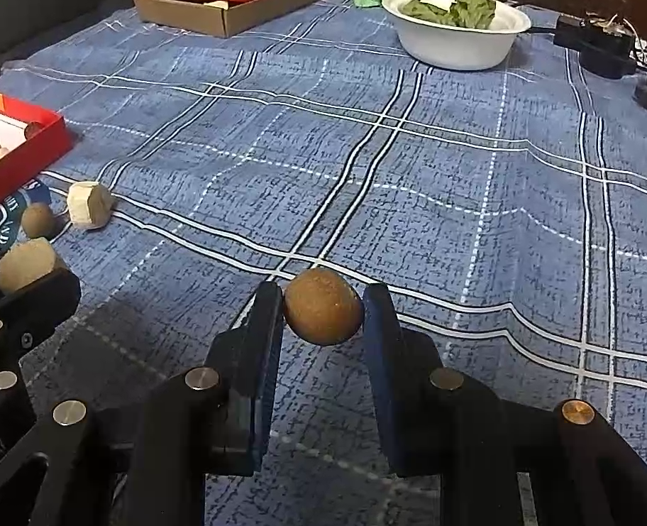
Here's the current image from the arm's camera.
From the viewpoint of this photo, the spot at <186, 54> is 407 millimetres away.
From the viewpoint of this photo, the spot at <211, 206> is 250 millimetres away.
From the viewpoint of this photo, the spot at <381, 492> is 141 millimetres away.
